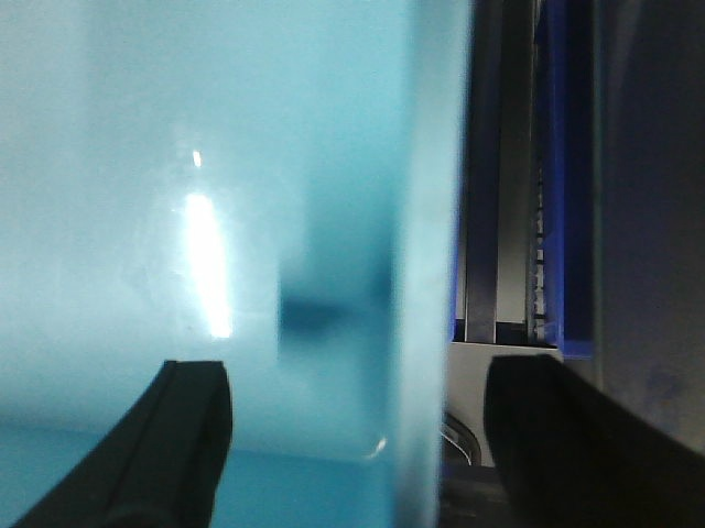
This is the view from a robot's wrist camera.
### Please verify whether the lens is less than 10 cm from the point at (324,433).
no

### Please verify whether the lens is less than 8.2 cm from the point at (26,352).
no

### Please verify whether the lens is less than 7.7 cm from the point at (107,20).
no

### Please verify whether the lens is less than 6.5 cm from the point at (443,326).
no

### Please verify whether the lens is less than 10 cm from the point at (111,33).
no

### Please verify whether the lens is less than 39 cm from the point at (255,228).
yes

